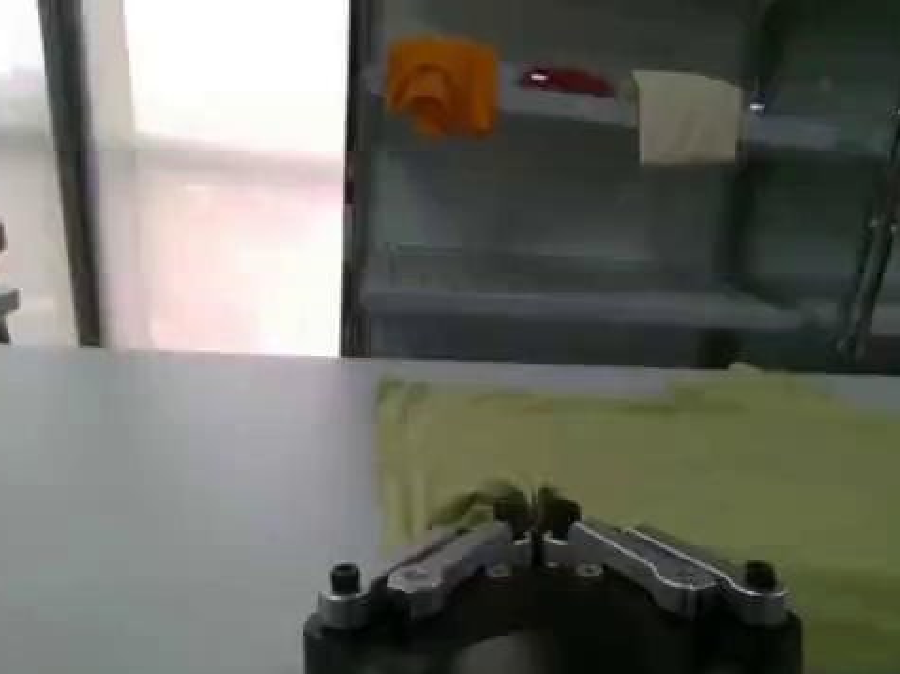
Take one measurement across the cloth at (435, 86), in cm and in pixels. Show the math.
True span ~ 18.4 cm
Edges: (385, 86), (495, 86)
Apparent span = 495 - 385 = 110 px
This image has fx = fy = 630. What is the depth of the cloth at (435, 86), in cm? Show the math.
Distance = focal length * true span / apparent span = 630 * 18.4 / 110 = 105.4 cm
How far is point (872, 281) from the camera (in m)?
1.179
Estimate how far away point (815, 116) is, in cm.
130.9
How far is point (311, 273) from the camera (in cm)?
167.3
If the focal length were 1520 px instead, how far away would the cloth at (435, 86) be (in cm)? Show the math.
Distance = focal length * true span / apparent span = 1520 * 18.4 / 110 = 254.3 cm
